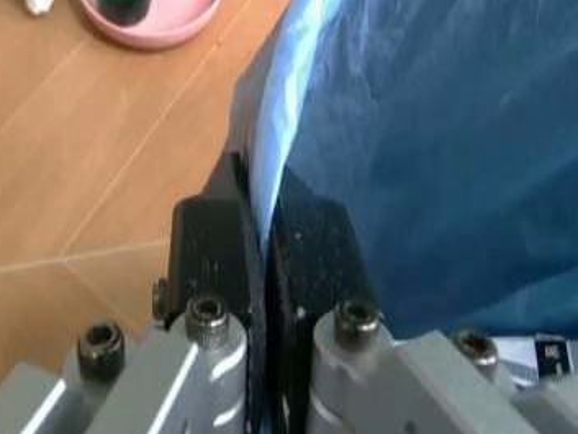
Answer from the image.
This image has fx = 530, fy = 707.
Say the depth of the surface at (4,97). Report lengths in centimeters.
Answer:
From the lens, the surface at (4,97) is about 57.9 centimeters away.
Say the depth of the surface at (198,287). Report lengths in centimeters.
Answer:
From the lens, the surface at (198,287) is about 9.5 centimeters away.
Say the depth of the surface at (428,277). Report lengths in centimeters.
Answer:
From the lens, the surface at (428,277) is about 28.9 centimeters away.
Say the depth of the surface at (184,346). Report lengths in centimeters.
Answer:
From the lens, the surface at (184,346) is about 8.0 centimeters away.
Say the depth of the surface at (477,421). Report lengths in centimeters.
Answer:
From the lens, the surface at (477,421) is about 7.0 centimeters away.
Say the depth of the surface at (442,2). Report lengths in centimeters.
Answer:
From the lens, the surface at (442,2) is about 19.4 centimeters away.
